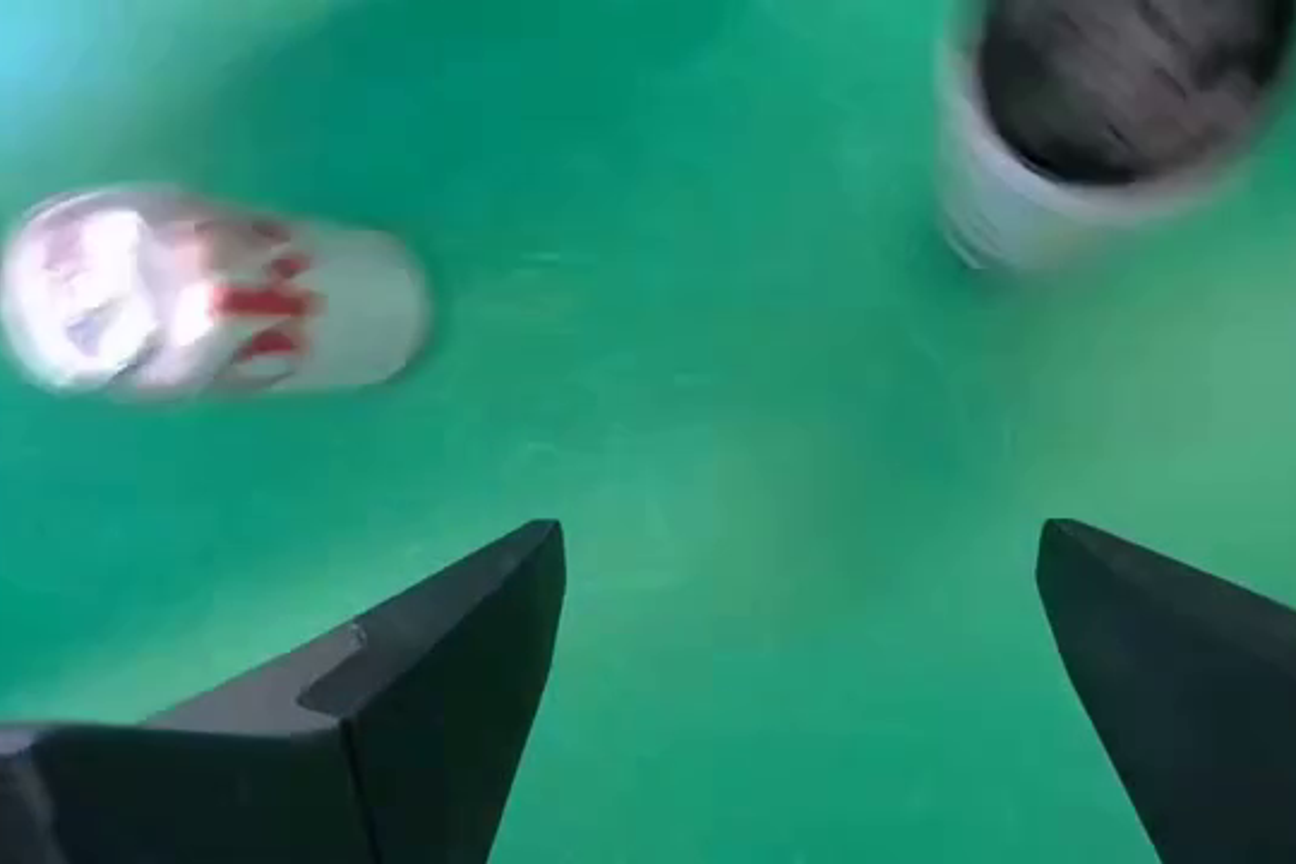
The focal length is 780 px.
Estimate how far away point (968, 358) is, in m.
0.293
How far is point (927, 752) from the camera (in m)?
0.311
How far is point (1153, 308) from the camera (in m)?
0.277
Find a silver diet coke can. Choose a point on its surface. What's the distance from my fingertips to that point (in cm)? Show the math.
Where the fingertips would meet: at (818, 562), depth ≈ 10.9 cm
Silver diet coke can: at (171, 296), depth ≈ 22.3 cm
Forward = object depth − fingertip depth = 22.3 − 10.9 = 11.4 cm
Right of the fingertips ≈ -17.6 cm
Down from the fingertips ≈ -5.7 cm
Straight-line distance = √(forward² + right² + down²) = √(11.4² + (-17.6)² + (-5.7)²) = 21.7 cm
